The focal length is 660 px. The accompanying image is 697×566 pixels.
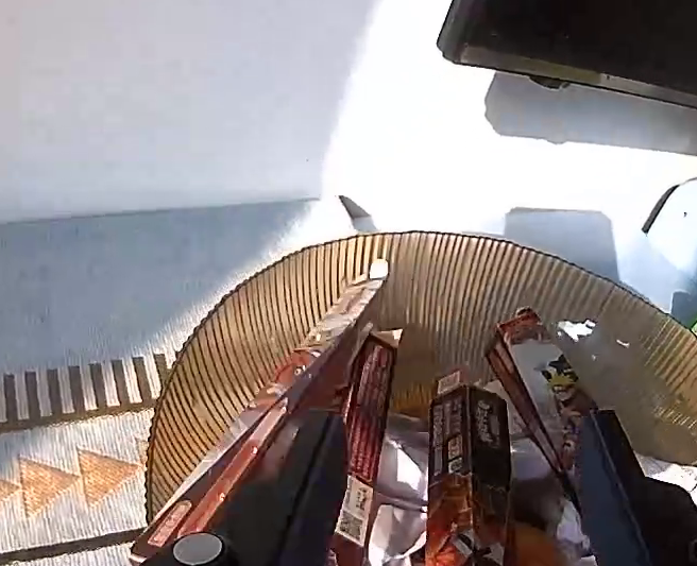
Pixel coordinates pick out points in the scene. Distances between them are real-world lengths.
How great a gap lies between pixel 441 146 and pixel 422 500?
0.891 ft

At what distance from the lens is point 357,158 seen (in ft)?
1.33

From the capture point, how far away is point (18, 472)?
235mm

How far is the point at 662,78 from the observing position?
29.9 cm

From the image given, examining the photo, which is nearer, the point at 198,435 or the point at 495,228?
the point at 198,435

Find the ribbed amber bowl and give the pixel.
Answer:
(463, 284)

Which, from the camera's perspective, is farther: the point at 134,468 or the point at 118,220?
the point at 118,220

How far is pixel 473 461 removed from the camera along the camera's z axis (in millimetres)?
204

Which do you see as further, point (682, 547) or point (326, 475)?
point (326, 475)

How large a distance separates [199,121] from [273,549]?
298 mm

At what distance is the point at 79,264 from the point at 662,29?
321 mm

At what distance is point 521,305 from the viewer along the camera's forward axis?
0.32 m

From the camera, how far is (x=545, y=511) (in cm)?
22.0

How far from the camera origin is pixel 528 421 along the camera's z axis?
9.69 inches

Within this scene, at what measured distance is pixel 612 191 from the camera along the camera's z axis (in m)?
0.54

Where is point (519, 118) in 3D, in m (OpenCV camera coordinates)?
(0.117, -0.115, 0.435)

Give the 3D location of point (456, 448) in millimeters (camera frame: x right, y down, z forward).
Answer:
(35, 55, 211)

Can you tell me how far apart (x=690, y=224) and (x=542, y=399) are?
34.0 cm
